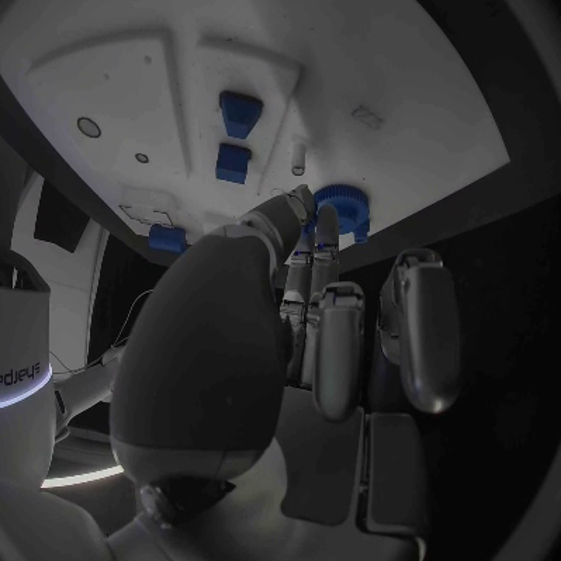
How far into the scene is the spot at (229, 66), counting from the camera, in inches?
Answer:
approx. 2.7 inches
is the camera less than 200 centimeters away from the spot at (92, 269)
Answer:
yes
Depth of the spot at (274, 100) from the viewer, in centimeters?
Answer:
approx. 8.5 centimeters
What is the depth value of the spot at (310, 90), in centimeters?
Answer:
approx. 8.6 centimeters
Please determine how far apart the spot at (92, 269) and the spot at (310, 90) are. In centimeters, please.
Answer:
approx. 194.7 centimeters
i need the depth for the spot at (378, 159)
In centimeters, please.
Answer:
approx. 12.3 centimeters
